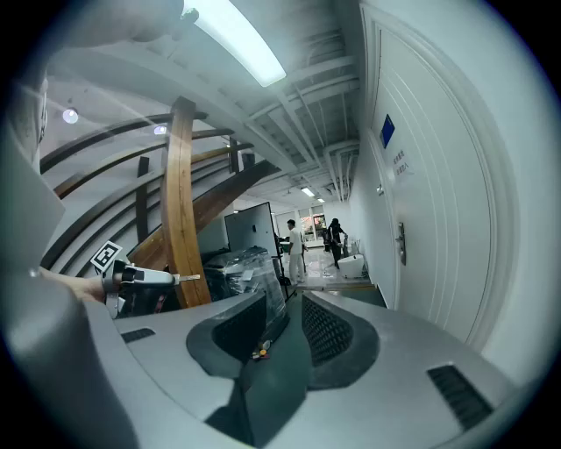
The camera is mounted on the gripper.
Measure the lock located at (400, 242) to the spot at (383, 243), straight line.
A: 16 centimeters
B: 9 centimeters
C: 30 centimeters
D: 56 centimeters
D
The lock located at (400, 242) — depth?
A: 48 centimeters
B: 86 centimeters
B
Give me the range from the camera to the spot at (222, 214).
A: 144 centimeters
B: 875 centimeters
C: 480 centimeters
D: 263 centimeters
D
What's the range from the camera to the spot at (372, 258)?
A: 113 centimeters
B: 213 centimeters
B
